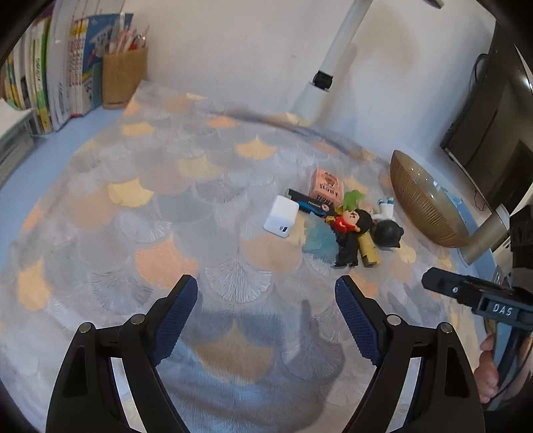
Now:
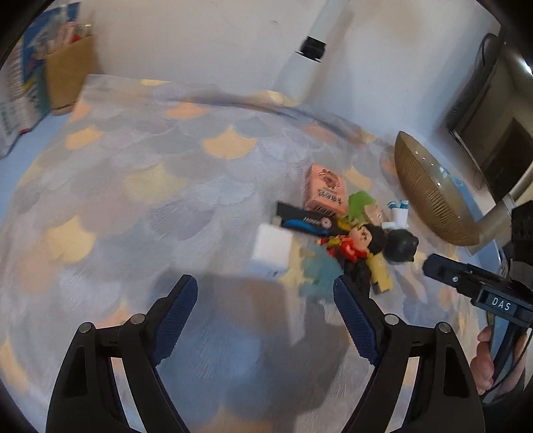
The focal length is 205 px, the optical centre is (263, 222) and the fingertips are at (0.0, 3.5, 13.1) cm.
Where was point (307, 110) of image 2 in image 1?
[317, 130]
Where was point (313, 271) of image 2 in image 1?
[314, 234]
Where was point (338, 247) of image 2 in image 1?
[333, 222]
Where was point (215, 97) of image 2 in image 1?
[245, 114]
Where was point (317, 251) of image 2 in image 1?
[317, 222]
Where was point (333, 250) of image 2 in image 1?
[329, 223]
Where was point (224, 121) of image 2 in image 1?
[252, 132]
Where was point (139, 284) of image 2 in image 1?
[186, 224]
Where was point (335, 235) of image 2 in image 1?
[332, 215]
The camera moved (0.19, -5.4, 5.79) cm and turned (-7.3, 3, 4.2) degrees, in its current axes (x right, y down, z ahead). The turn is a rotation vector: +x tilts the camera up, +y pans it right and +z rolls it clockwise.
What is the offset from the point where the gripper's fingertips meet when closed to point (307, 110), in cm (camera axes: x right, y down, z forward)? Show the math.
Same point in image 1: (317, 130)
Lens distortion: too large to triangulate
Estimated depth: about 25.9 cm
Right of the camera: about 6.3 cm
Down from the camera: about -16.1 cm
Offset = (right, down, depth) - fingertips = (6.3, -16.1, 25.9) - (0.0, 3.5, 13.1) = (6.3, -19.6, 12.8) cm
Between the fingers? no
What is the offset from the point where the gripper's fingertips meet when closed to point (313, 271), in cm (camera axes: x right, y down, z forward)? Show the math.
Same point in image 1: (314, 234)
Lens distortion: small
Corrected for the turn = (314, 234) rotated by (7.3, -3, -4.2) degrees = (303, 205)
Parallax in y = 205 - 271 = -66 px
Pixels from centre = 205 - 222 = -17 px
Depth = (focal length * move down - pixels from centre * move ahead) / parallax = (205 * (-5.4) - (-17) * 5.79) / (-66) = (-1107 - (-98.43)) / (-66) = -1008.57 / (-66) = 15.3 cm
Right of the camera: about 3.9 cm
Down from the camera: about 3.8 cm
Offset = (right, down, depth) - fingertips = (3.9, 3.8, 15.3) - (0.0, 3.5, 13.1) = (3.9, 0.3, 2.2) cm
Between the fingers? no
